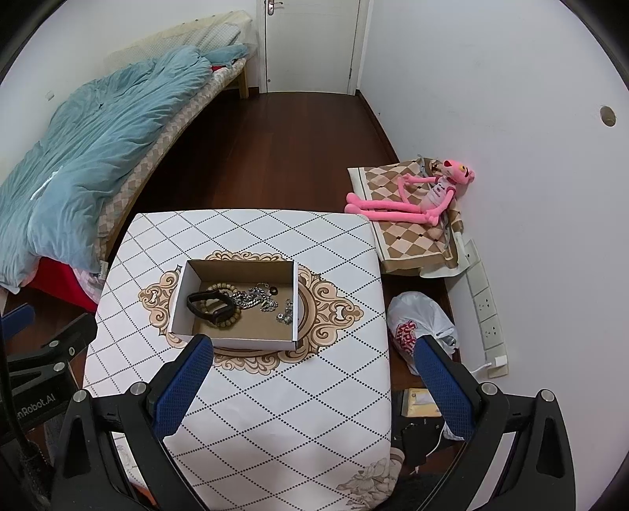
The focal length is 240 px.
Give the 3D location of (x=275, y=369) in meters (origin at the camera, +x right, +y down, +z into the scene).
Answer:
(-0.056, 0.153, 0.338)

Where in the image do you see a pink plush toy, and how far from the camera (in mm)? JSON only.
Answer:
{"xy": [417, 197], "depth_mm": 854}

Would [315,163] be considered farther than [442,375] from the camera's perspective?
Yes

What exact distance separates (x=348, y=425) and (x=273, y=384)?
0.422 feet

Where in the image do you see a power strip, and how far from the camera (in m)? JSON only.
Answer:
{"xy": [488, 311], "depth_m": 0.575}

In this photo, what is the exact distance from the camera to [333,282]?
1.365 ft

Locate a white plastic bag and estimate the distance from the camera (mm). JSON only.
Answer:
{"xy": [421, 326], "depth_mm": 659}

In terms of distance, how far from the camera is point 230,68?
1177 mm

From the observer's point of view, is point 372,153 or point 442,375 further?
point 372,153

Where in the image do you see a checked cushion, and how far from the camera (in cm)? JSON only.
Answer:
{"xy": [409, 240], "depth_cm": 75.5}

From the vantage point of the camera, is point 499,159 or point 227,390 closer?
point 227,390

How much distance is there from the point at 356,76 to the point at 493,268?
2.170 meters

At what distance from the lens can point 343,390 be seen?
0.326 metres

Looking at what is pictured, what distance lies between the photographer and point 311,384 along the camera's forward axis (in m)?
0.329

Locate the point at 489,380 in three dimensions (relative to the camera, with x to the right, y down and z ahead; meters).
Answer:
(0.526, 0.338, 0.520)

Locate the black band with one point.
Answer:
(210, 305)

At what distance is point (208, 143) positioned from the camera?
138.2cm

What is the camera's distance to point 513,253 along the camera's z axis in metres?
0.480

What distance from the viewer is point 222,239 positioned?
17.73 inches

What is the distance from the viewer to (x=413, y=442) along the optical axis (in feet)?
1.924

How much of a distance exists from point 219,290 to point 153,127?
696mm

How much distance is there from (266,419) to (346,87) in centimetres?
254.8
